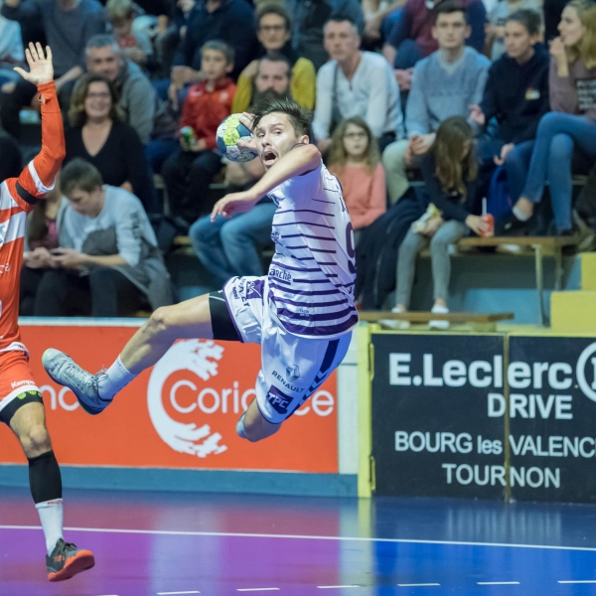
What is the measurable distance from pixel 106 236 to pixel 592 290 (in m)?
3.80

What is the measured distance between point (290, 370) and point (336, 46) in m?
7.48

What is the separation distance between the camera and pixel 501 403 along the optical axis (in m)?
15.5

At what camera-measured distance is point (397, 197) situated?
17.6 meters

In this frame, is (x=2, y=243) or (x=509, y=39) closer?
(x=2, y=243)

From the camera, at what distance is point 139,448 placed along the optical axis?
16.7 meters

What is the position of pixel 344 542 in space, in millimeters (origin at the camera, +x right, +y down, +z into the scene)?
(276, 1463, 13578)

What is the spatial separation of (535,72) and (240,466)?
3.79 meters

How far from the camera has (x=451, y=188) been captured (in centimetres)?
1703

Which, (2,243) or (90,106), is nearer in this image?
(2,243)

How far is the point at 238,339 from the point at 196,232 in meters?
6.90

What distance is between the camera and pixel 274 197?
10.6 metres

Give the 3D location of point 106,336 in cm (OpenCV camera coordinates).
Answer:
(-141, 28, 1675)

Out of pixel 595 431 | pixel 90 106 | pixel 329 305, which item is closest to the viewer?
pixel 329 305

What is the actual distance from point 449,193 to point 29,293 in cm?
355

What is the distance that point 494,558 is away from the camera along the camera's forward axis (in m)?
12.8

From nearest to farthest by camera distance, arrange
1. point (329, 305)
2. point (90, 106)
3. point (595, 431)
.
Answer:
point (329, 305) < point (595, 431) < point (90, 106)

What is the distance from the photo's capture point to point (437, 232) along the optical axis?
17.0m

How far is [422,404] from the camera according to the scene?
15.8 m

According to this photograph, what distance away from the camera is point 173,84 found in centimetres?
2025

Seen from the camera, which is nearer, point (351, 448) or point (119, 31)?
point (351, 448)

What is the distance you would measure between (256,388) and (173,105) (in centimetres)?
891

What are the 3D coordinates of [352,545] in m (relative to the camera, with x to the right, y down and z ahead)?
(0.32, 1.46, 13.43)
